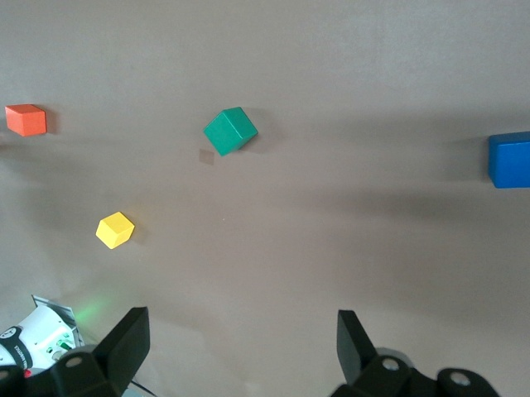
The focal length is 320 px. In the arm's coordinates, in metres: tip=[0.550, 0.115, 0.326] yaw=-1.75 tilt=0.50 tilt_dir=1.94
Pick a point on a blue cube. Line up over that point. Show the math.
Blue cube: pixel (509, 158)
Where the gripper would land: (357, 163)
Offset right in the image ≈ 0.161 m
Offset up in the image ≈ 0.033 m
Image right, in the arm's axes = (cos(yaw), sin(yaw)) = (cos(-1.75), sin(-1.75)) = (-0.178, -0.984)
Image up, in the arm's axes = (-sin(yaw), cos(yaw)) = (0.984, -0.178)
Move = offset right × image right + offset up × image up = 0.161 × (-0.178, -0.984) + 0.033 × (0.984, -0.178) = (0.004, -0.164) m
Target = tip + move = (0.550, 0.115) + (0.004, -0.164) = (0.554, -0.049) m
Length of the move = √(0.004² + (-0.164)²) = 0.164 m
Lined up to begin with (within 0.02 m)? 0.164 ≥ 0.02, so no
